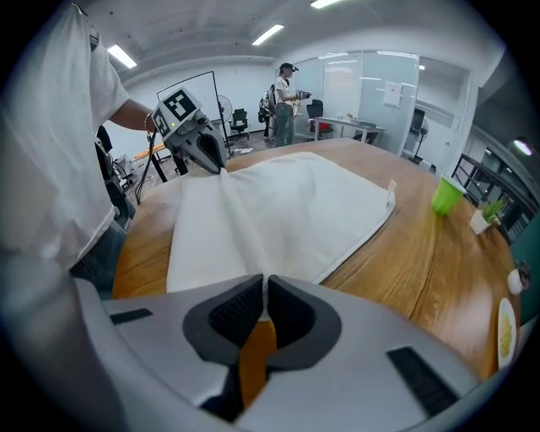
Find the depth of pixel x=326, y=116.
283.1 cm from the camera.

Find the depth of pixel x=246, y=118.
400.9 cm from the camera.

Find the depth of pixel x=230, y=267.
13.2 cm from the camera.

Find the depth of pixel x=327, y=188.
22.9 cm from the camera.

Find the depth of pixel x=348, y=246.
13.9 cm from the camera.

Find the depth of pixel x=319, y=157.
34.7 cm from the camera.

